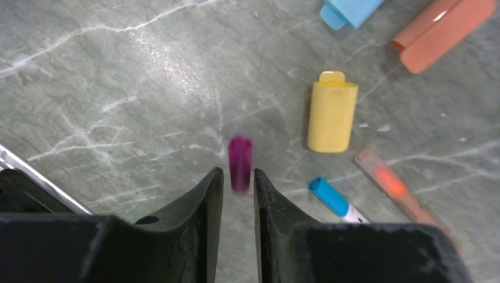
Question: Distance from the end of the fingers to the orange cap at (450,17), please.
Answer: 129 mm

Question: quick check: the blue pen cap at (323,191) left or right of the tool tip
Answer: Right

